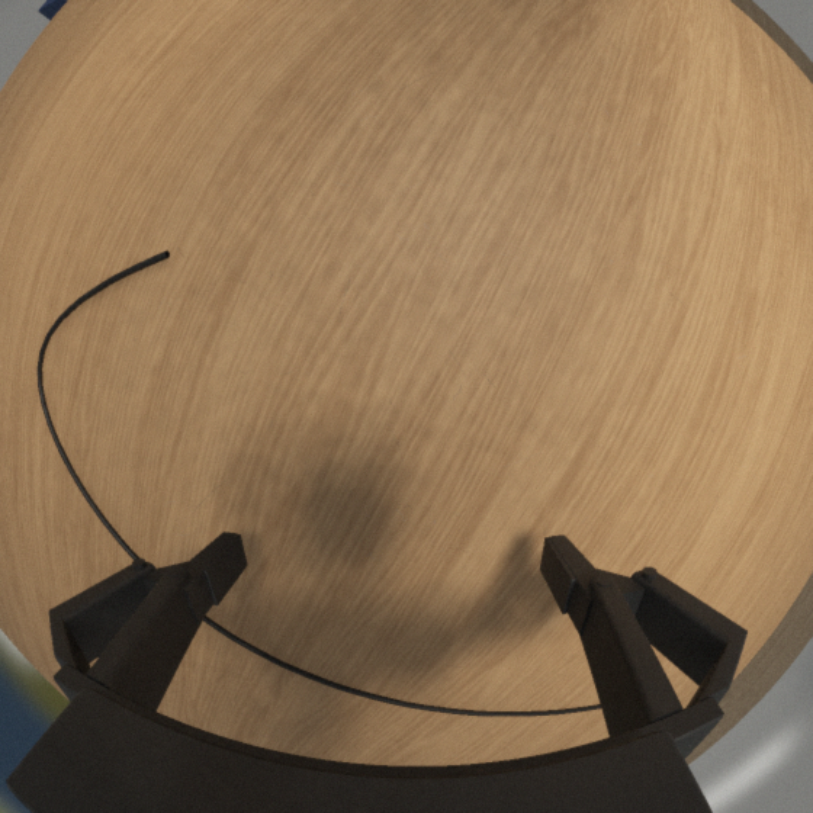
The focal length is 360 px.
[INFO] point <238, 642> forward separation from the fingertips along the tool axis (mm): 17
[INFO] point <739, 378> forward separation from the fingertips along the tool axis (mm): 22
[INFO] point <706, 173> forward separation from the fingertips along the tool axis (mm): 23
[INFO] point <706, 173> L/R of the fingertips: right
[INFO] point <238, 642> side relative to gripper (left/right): left
